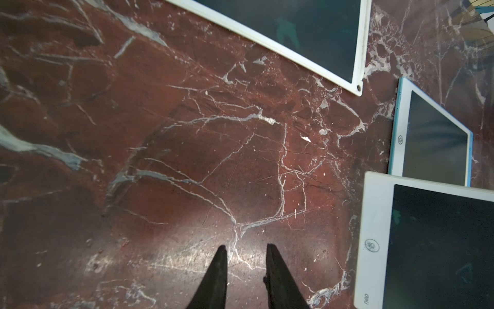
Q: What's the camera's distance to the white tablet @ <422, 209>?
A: 0.160 meters.
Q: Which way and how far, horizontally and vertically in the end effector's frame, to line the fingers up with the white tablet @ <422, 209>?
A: Right by 0.163 meters, down by 0.027 meters.
